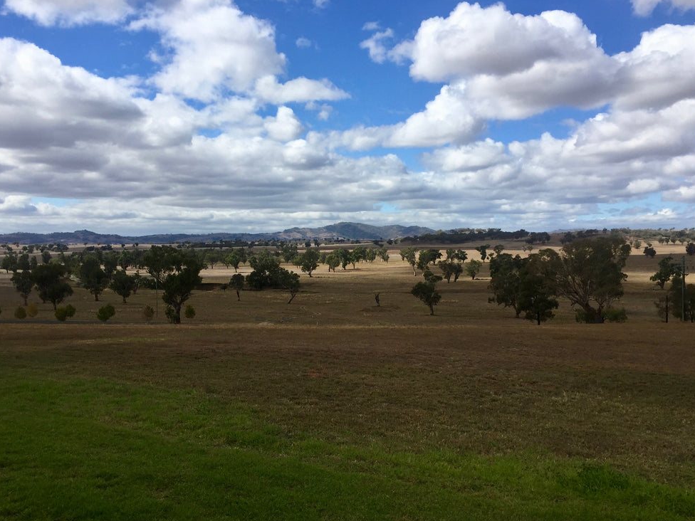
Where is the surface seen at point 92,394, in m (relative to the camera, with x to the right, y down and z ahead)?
(-9.43, 4.98, 18.54)

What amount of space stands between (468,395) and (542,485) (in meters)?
10.2

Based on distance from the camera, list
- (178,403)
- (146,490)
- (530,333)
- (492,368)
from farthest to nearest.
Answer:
(530,333)
(492,368)
(178,403)
(146,490)

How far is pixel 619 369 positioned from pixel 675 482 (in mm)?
16240

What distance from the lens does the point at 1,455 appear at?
11.5 metres

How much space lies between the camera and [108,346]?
29.1 metres

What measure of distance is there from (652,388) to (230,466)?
72.8 feet

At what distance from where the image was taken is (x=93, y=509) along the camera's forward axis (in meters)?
9.10

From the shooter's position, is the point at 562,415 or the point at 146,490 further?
the point at 562,415

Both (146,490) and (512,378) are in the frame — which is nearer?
(146,490)

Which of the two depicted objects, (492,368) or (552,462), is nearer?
(552,462)

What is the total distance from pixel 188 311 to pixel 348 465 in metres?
56.6

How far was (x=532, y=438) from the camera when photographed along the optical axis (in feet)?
56.5

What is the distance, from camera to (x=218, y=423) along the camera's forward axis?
1574cm

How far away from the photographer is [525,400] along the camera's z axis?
2240 cm

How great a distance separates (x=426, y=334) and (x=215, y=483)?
99.8 feet

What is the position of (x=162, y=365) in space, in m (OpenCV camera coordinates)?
(-9.02, 5.11, 24.36)

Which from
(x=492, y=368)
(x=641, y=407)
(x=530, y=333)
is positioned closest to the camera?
(x=641, y=407)

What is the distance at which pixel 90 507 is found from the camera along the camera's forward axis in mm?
9142

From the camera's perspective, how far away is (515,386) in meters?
24.5

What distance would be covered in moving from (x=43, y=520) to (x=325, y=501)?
5.05 meters

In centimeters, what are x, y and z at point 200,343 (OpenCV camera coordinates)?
(-912, 516, 3113)

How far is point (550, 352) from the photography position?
108ft
